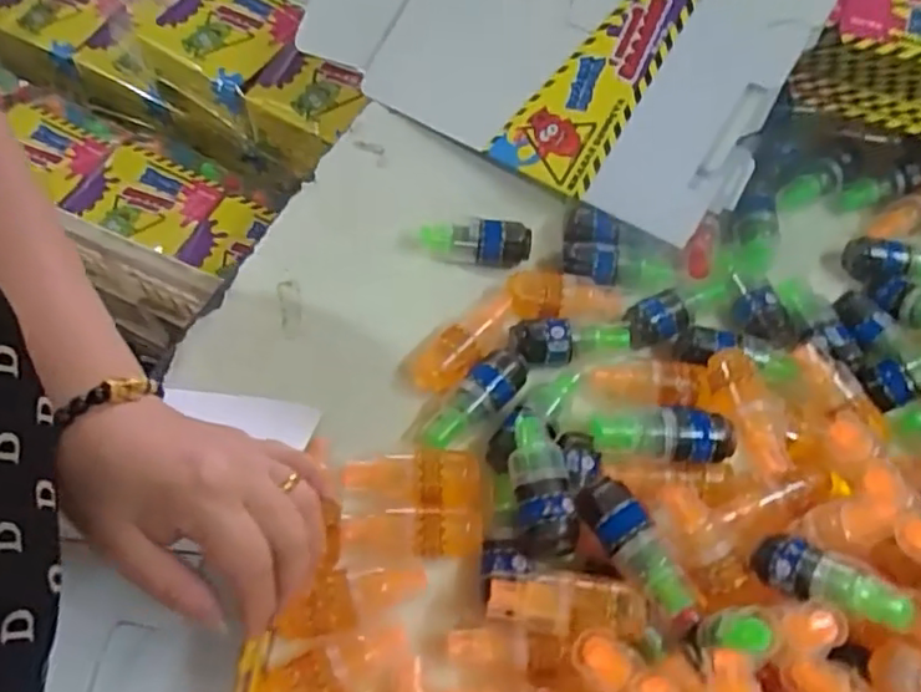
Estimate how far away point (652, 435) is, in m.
0.431
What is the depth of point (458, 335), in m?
0.479
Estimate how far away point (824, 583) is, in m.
0.382
